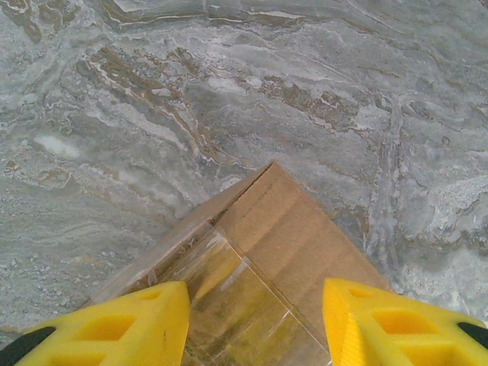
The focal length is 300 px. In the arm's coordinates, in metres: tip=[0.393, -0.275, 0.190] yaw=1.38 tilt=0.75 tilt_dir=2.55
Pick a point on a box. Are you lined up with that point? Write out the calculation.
Box: at (255, 252)
Going straight down, the gripper lands at: (248, 294)
Offset right in the picture ≈ 0.002 m
Offset up in the picture ≈ 0.014 m
Picture right, in the arm's axes = (cos(yaw), sin(yaw)) = (cos(1.38), sin(1.38)) = (0.190, 0.982)
Picture up, in the arm's axes = (-sin(yaw), cos(yaw)) = (-0.982, 0.190)
Move = offset right × picture right + offset up × picture up = 0.002 × (0.190, 0.982) + 0.014 × (-0.982, 0.190) = (-0.013, 0.005) m
Goal = tip + move = (0.393, -0.275) + (-0.013, 0.005) = (0.380, -0.270) m
Length of the move = √((-0.013)² + 0.005²) = 0.014 m
Lined up (within 0.02 m)? 0.014 < 0.02, so yes
